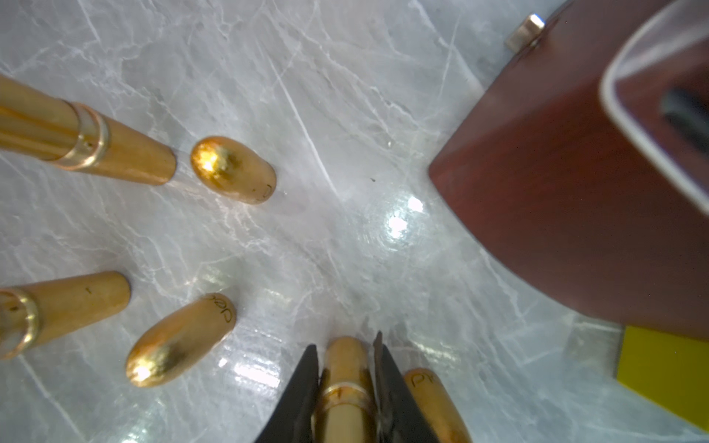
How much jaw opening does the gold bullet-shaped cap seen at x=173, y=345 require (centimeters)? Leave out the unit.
1.7
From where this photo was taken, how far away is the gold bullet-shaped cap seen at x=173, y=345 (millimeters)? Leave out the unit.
75
